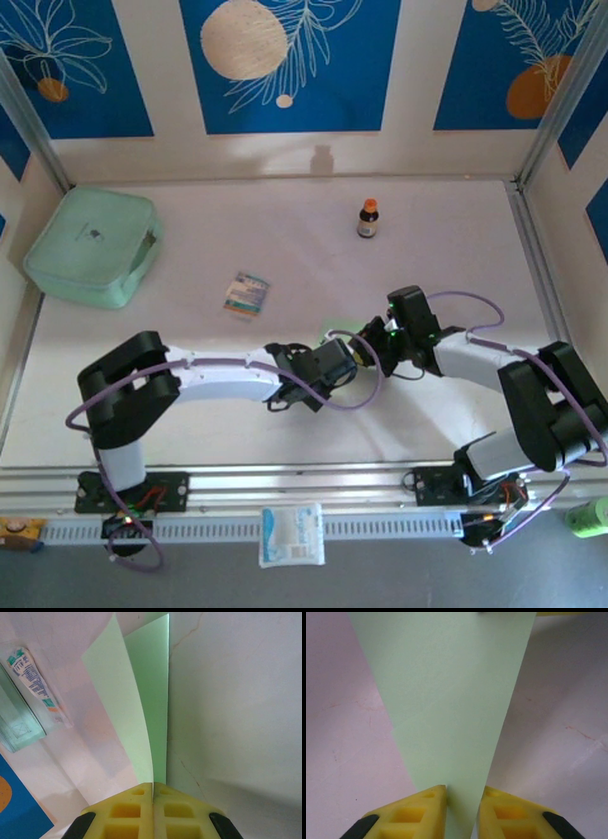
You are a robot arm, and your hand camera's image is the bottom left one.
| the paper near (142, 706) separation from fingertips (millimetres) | 48 |
